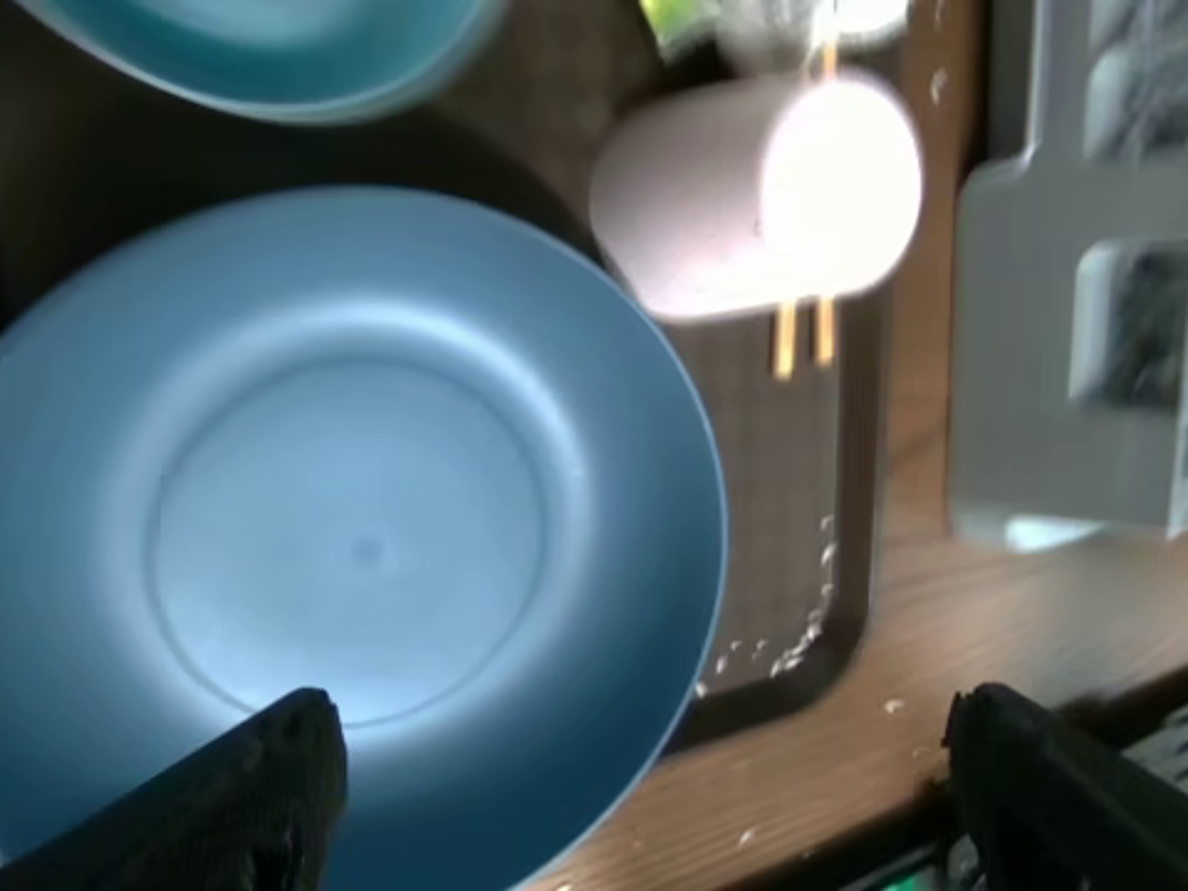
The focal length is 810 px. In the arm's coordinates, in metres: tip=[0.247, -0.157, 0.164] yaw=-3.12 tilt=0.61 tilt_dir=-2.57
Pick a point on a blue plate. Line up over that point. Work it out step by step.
Blue plate: pixel (320, 461)
Going straight down, the gripper lands at: (346, 482)
Gap right in the image ≈ -0.007 m
Gap up in the image ≈ 0.006 m
Image right, in the arm's axes = (cos(yaw), sin(yaw)) = (cos(-3.12), sin(-3.12)) = (-1.000, -0.022)
Image up, in the arm's axes = (-sin(yaw), cos(yaw)) = (0.022, -1.000)
Move = gap right · image right + gap up · image up = -0.007 · (-1.000, -0.022) + 0.006 · (0.022, -1.000) = (0.007, -0.006) m
Target = tip + move = (0.247, -0.157) + (0.007, -0.006) = (0.254, -0.163) m
Distance to move = √(0.007² + (-0.006)²) = 0.009 m
Lined up already (within 0.02 m)? 0.009 < 0.02, so yes
